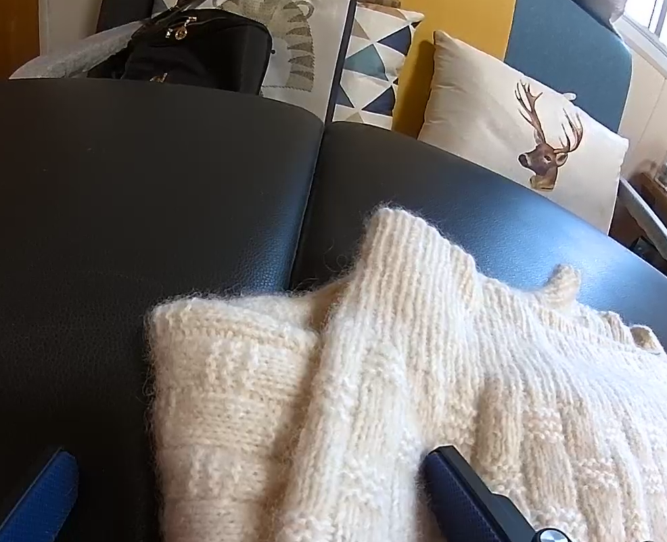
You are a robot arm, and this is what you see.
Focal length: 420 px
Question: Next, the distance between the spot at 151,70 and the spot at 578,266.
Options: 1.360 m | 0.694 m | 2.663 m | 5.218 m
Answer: 0.694 m

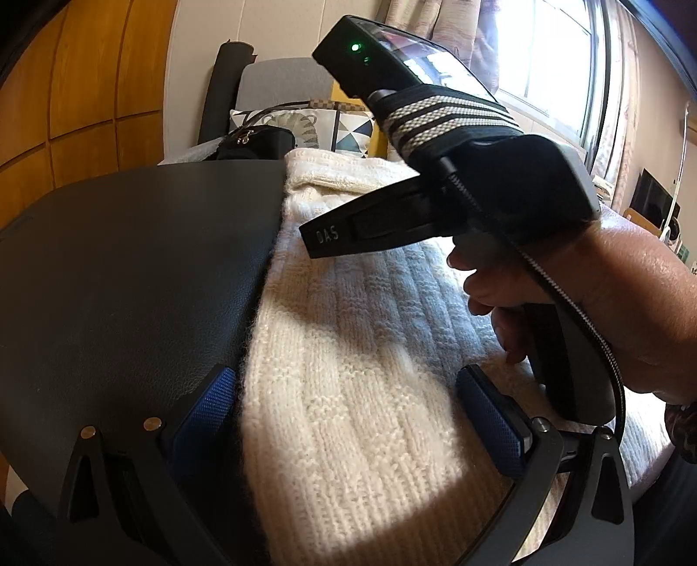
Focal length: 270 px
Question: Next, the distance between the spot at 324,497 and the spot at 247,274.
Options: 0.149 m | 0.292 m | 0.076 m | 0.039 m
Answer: 0.149 m

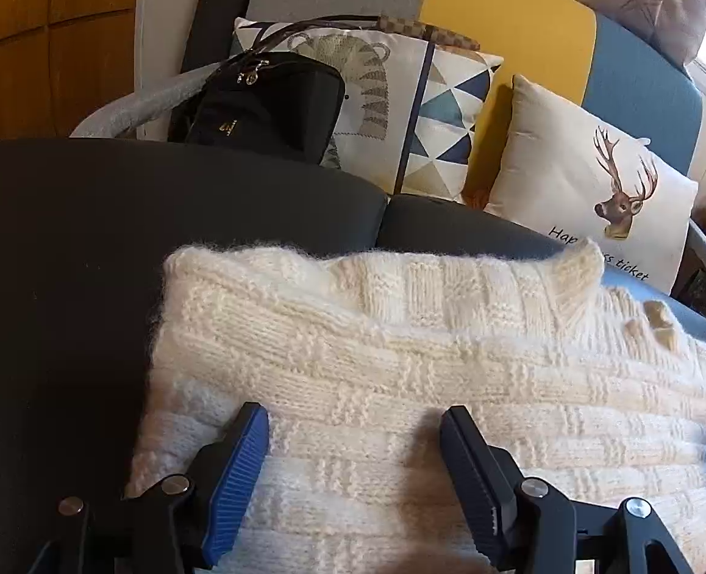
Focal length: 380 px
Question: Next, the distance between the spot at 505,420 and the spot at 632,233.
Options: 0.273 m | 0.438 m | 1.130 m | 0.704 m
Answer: 0.704 m

